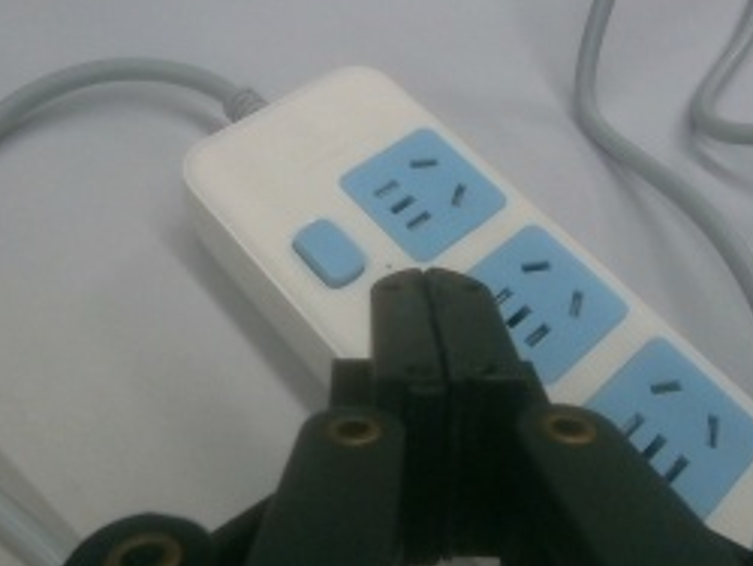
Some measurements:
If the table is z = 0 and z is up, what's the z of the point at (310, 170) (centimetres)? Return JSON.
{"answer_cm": 2.9}

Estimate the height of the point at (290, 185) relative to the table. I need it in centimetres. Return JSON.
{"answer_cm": 2.9}

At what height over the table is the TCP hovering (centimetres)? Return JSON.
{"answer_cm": 7.0}

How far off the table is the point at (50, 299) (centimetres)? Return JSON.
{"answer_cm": 0.0}

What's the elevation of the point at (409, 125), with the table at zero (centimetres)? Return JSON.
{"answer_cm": 2.9}

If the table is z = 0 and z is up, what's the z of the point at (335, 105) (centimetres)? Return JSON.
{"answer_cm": 2.9}

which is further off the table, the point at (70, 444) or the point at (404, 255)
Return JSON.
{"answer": "point at (404, 255)"}

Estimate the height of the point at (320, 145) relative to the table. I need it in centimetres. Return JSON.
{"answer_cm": 2.9}

